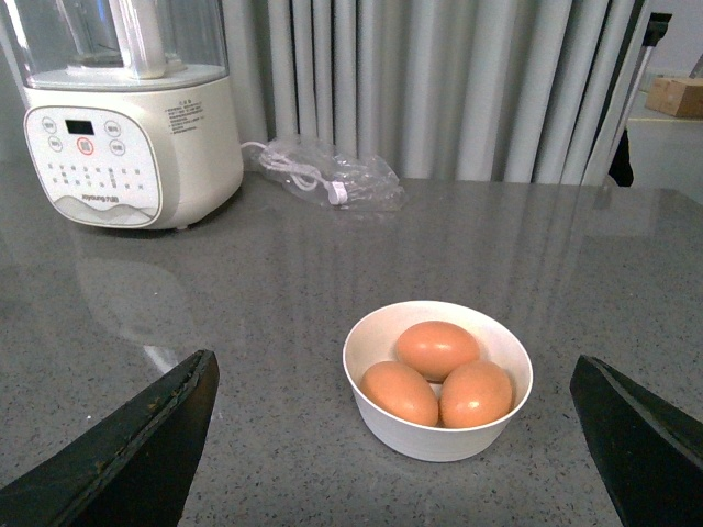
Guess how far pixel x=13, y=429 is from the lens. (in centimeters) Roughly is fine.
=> 28 centimeters
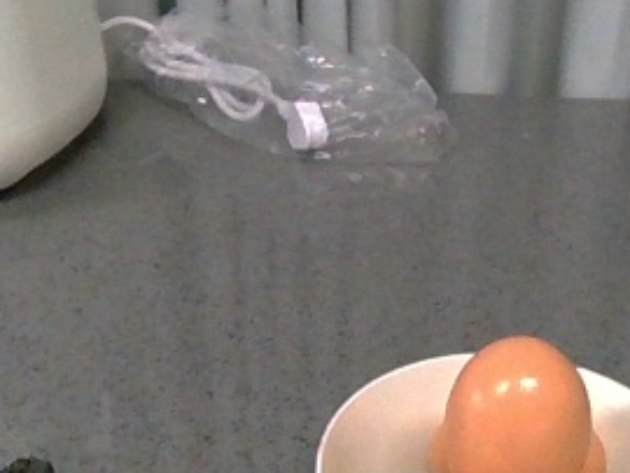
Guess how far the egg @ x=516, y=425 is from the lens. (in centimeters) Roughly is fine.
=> 26 centimeters
